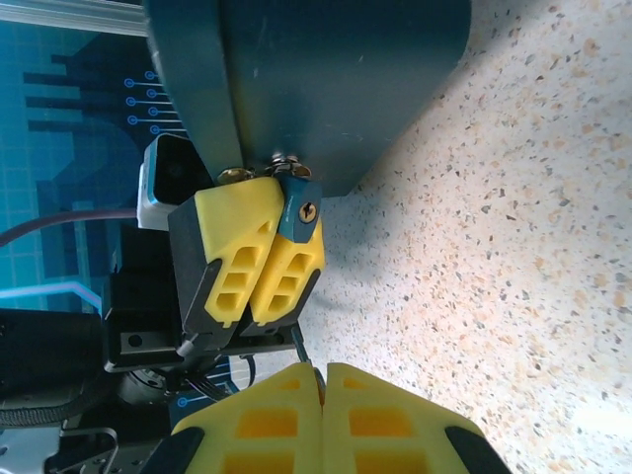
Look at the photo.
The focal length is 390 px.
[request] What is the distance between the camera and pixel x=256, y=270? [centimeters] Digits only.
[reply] 16.0
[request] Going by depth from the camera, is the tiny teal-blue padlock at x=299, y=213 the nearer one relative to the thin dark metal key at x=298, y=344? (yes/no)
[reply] Yes.
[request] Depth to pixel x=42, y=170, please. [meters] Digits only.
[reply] 0.682
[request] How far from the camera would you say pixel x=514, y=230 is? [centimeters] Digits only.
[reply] 14.2
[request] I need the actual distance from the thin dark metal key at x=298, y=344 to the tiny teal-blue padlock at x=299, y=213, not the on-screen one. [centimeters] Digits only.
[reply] 9.3
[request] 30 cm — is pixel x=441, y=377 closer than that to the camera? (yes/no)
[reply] Yes.
